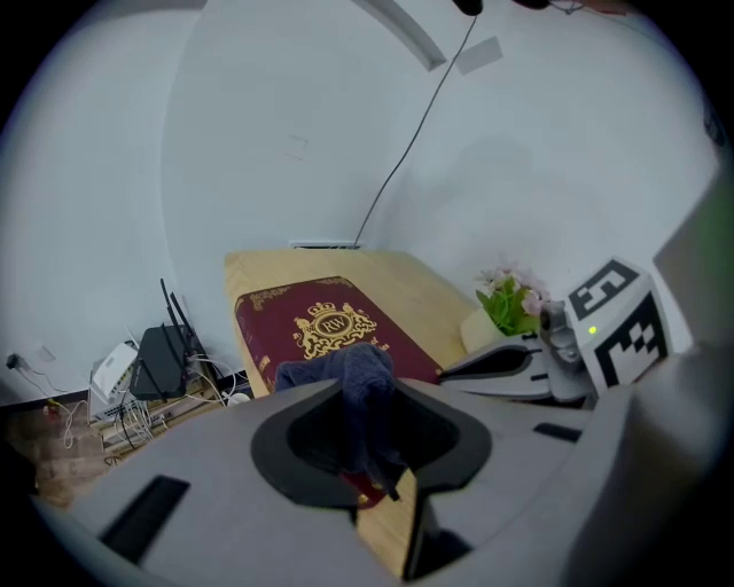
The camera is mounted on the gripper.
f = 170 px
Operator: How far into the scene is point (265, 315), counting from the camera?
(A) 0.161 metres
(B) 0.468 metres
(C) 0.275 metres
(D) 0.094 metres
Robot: (A)
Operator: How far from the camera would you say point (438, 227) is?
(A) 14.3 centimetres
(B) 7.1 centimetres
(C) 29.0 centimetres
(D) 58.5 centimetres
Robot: (D)
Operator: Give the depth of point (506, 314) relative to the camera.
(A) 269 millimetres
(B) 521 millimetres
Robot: (A)
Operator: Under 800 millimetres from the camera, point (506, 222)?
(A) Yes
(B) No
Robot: (A)
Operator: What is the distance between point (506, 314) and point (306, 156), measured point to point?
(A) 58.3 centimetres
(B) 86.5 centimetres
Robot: (A)
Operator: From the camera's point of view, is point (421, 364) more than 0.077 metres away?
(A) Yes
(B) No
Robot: (A)
